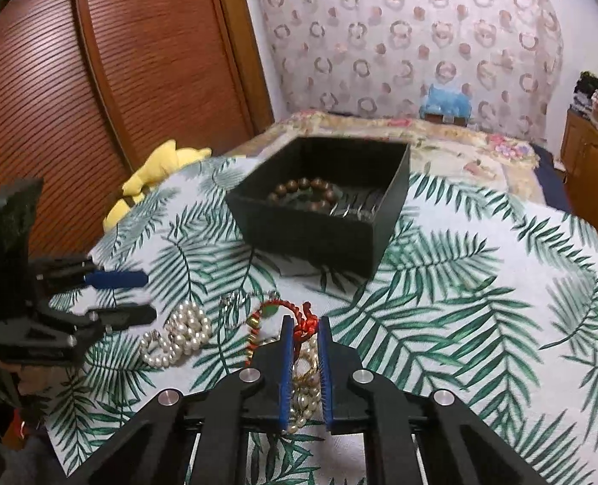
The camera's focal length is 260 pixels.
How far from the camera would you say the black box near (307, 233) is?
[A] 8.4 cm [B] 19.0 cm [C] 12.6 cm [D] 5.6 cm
[B] 19.0 cm
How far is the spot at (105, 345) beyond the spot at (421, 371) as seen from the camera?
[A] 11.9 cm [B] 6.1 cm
[B] 6.1 cm
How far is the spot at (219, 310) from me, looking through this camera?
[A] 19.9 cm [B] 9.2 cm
[A] 19.9 cm
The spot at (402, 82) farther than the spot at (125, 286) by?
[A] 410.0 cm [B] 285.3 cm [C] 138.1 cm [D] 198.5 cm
[C] 138.1 cm
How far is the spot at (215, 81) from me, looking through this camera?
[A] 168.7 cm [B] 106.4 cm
[B] 106.4 cm
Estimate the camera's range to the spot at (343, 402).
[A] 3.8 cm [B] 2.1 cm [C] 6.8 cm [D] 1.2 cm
[C] 6.8 cm
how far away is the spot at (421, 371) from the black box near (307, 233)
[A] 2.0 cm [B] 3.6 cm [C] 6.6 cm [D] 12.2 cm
[D] 12.2 cm
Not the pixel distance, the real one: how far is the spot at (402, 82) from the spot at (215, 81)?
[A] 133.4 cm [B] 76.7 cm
[A] 133.4 cm
